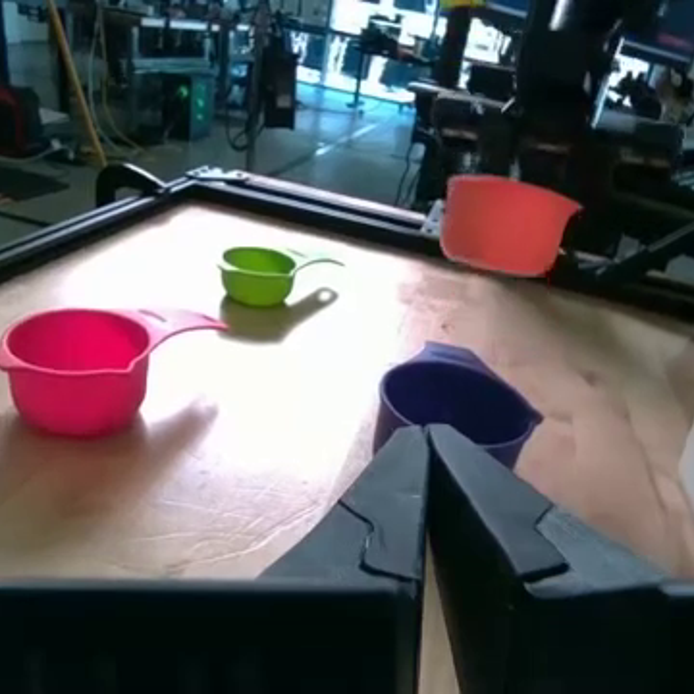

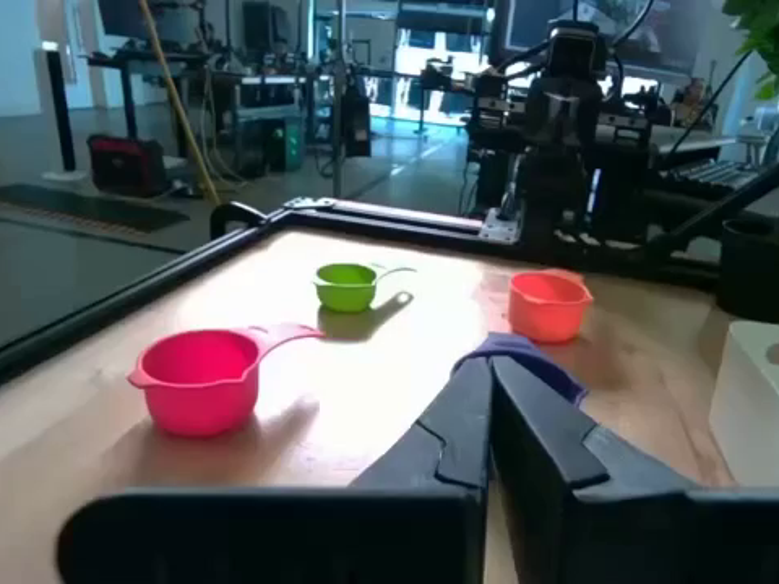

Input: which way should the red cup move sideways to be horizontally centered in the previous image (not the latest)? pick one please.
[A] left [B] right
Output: [B]
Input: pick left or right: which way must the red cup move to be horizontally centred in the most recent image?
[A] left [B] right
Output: [A]
